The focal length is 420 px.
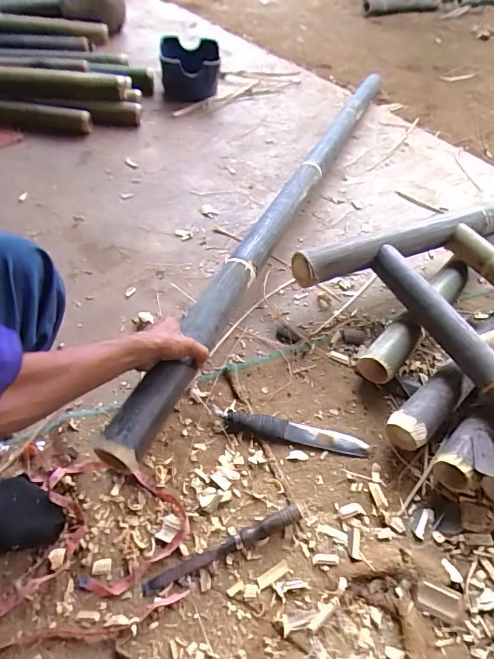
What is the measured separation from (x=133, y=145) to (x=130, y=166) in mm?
97

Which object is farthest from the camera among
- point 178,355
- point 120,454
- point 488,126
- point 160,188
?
point 488,126

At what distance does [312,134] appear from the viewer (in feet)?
4.186

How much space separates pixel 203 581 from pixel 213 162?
1006 mm

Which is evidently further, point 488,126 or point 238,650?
point 488,126

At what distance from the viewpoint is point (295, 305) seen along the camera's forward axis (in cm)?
89.9

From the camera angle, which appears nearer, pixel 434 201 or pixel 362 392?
pixel 362 392

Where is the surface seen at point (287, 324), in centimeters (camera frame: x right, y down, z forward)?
(8.3, -1.0, 85.4)

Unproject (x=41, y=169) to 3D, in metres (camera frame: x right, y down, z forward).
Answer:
(-0.525, -0.409, 1.063)

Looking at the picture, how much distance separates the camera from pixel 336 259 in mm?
819

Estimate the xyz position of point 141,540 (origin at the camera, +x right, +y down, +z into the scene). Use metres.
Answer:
(-0.154, 0.308, 0.608)

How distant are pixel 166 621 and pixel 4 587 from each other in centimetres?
22.2

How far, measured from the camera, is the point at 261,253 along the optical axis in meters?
0.828

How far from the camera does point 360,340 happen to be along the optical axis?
85.3 centimetres

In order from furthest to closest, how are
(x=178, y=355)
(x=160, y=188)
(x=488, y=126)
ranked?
(x=488, y=126) → (x=160, y=188) → (x=178, y=355)

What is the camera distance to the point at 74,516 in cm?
60.8

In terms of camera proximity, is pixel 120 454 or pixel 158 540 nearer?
pixel 120 454

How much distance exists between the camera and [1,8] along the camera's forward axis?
48.66 inches

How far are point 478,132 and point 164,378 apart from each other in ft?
6.288

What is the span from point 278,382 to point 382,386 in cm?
19.6

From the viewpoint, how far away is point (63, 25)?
125.3cm

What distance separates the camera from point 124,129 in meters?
1.189

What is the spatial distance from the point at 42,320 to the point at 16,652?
422 mm
